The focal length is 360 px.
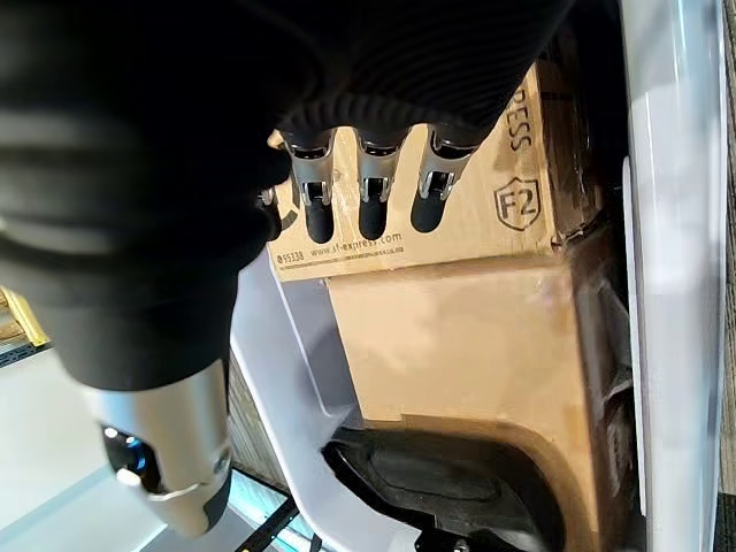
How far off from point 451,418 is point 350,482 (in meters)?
0.18

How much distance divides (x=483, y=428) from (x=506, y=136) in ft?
0.77

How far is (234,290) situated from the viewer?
66mm

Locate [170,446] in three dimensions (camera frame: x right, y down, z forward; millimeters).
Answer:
(-34, 29, 70)

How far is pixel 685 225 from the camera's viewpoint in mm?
166

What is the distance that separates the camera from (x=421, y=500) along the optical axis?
382 mm

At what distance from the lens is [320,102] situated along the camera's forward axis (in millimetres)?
69

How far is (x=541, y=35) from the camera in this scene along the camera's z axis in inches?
2.60

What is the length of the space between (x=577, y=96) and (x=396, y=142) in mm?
201

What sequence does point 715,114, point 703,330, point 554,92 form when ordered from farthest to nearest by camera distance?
point 554,92, point 703,330, point 715,114

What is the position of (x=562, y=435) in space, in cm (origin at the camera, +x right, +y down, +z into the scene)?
(15.8, 10.6, 27.1)

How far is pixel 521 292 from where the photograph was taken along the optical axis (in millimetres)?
245

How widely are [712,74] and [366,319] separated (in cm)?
27.6

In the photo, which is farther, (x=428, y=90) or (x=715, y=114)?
(x=715, y=114)

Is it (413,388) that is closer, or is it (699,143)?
(699,143)

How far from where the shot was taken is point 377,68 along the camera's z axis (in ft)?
0.21

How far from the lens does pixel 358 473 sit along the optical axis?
43.5 cm

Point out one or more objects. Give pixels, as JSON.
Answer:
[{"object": "printed carton", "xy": [461, 207]}]
